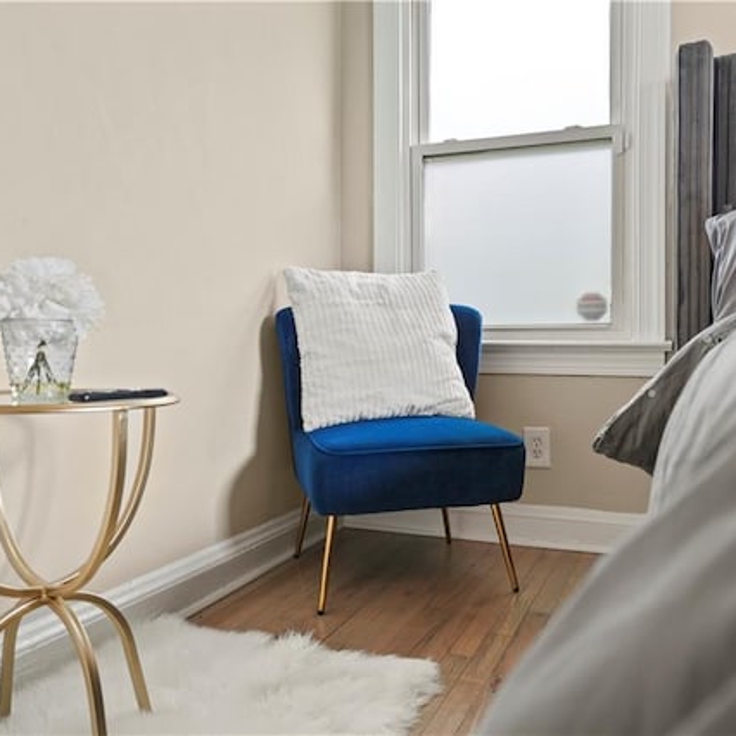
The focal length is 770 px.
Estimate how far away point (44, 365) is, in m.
1.320
